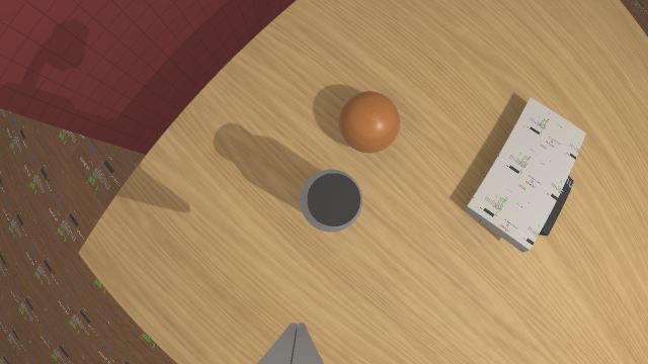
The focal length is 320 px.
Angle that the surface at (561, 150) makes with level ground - 23°
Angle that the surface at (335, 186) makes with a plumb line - 90°
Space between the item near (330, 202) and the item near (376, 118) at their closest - 3.1 centimetres
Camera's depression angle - 86°
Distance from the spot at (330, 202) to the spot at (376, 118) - 10.9 centimetres
